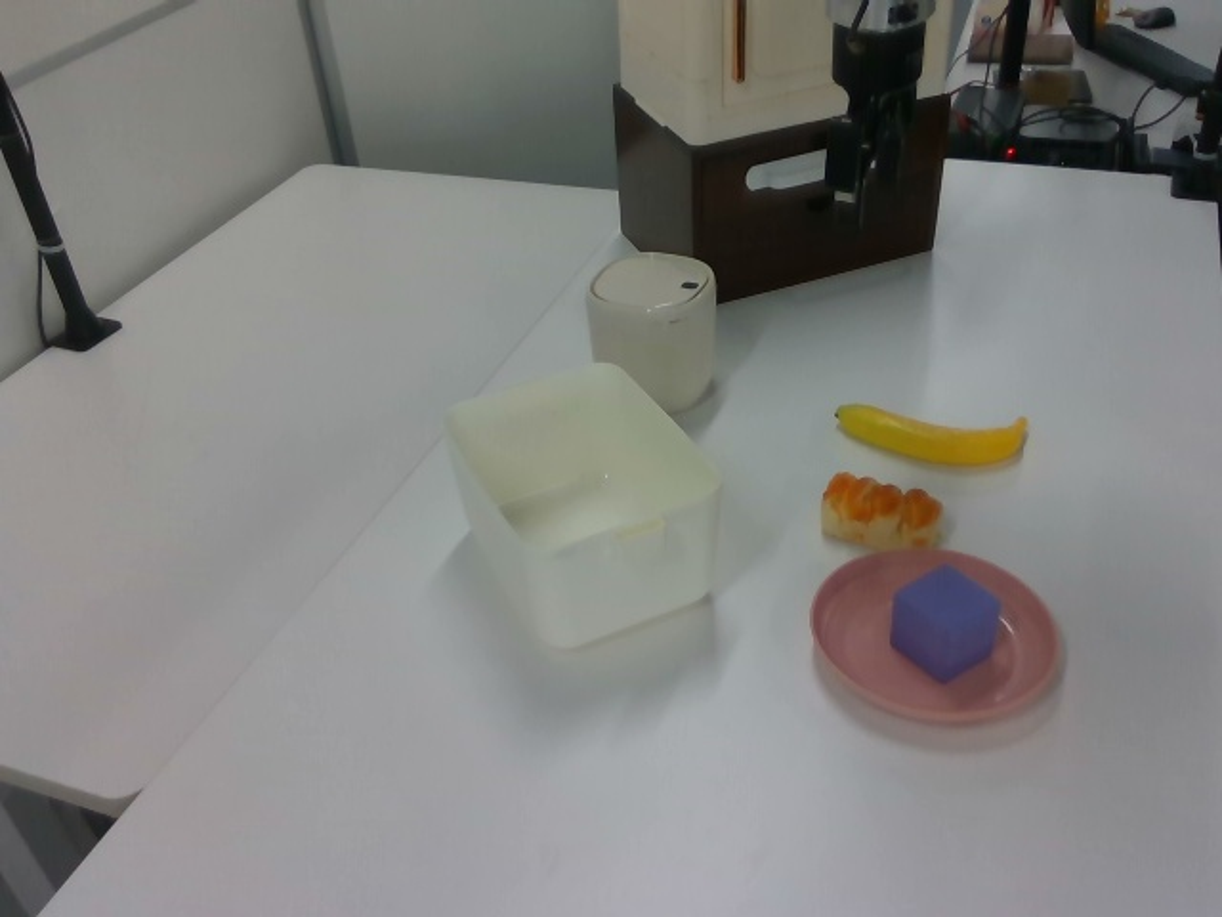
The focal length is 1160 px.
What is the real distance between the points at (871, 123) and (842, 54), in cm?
6.2
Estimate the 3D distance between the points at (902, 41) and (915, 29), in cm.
2.5
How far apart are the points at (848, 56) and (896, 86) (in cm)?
4.7
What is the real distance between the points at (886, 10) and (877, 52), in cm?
3.7
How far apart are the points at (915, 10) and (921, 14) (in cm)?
0.8
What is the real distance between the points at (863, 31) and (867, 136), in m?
0.090
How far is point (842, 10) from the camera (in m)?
0.928
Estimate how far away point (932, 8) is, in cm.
93.1
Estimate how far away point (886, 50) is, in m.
0.939
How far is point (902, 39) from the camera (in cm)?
93.9
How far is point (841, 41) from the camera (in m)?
0.955
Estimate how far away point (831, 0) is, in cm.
93.9
